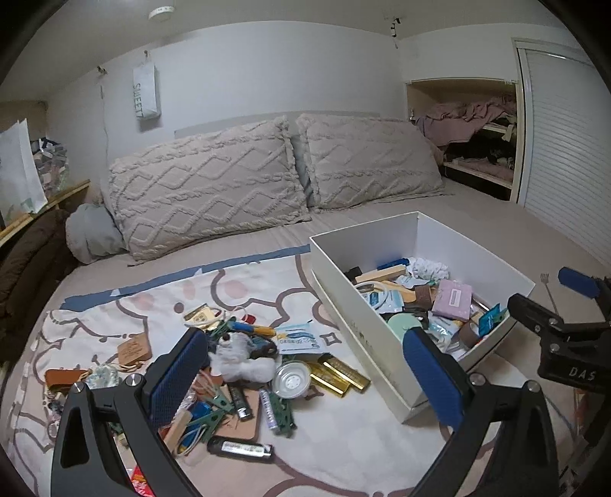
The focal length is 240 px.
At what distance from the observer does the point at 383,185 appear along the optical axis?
2.796 feet

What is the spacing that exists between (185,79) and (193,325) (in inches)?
44.84

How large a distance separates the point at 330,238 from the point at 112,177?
75.5 centimetres

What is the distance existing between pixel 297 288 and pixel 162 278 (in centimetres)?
32.7

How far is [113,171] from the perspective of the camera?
0.562 metres

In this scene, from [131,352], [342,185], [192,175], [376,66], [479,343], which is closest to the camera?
[479,343]

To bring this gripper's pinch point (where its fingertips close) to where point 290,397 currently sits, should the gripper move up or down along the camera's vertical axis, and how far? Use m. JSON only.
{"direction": "down", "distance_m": 0.123}

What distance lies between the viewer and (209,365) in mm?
315

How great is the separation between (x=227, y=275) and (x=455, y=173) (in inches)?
50.68

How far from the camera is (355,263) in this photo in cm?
46.7

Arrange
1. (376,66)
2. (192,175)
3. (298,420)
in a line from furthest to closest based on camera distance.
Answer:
(376,66)
(192,175)
(298,420)

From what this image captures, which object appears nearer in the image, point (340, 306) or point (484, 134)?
point (340, 306)

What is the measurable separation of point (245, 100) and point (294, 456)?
50.64 inches

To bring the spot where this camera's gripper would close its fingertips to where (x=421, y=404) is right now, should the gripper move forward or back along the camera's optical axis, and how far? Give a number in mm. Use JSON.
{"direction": "forward", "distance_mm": 67}

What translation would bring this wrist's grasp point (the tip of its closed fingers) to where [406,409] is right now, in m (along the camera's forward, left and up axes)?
(0.073, -0.113, -0.126)

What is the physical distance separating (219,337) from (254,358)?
0.066 m

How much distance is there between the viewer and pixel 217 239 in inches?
28.85

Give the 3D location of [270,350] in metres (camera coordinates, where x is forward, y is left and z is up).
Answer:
(0.303, 0.045, -0.120)

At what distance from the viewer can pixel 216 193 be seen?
684mm

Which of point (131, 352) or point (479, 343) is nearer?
point (479, 343)

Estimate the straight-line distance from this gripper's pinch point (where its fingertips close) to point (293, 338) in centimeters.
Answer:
22.3

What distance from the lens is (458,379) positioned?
0.065 metres

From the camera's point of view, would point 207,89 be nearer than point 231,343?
No

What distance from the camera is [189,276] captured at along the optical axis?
0.472 metres

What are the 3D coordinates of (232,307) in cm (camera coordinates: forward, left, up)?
(42.4, 13.4, -8.4)

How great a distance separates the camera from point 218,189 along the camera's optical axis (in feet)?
2.245

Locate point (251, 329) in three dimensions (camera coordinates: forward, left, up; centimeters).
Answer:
(33.9, 7.8, -10.0)
